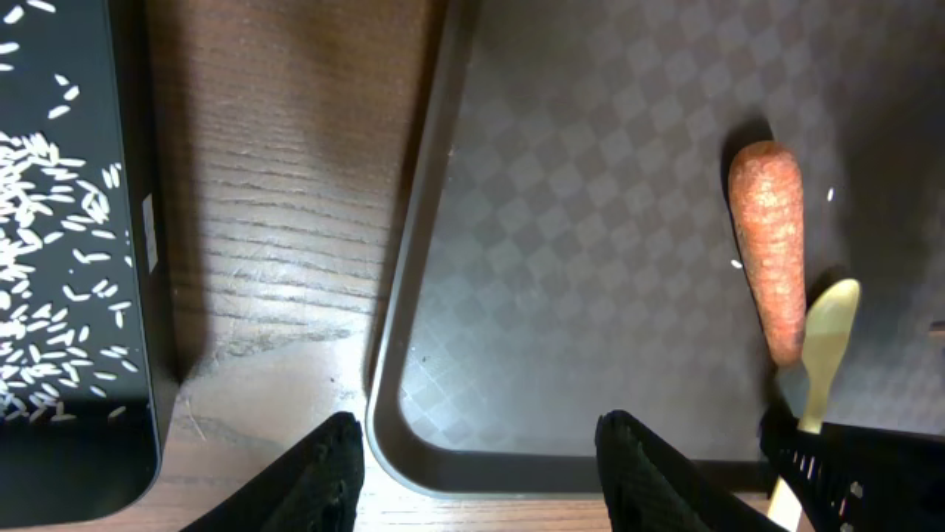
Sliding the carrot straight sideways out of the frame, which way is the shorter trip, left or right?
Right
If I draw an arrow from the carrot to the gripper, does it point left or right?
Left
